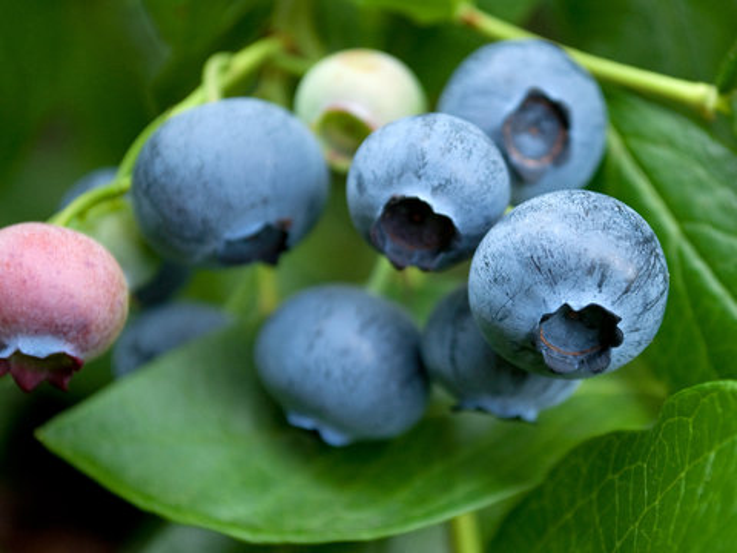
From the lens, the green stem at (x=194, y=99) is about 0.143 meters away.
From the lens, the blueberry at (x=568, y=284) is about 0.115 meters away.
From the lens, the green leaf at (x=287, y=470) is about 0.152 meters away.
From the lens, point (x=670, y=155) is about 0.152 meters away.
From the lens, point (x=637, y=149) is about 0.153 meters away.
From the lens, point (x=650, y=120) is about 0.154 meters away.
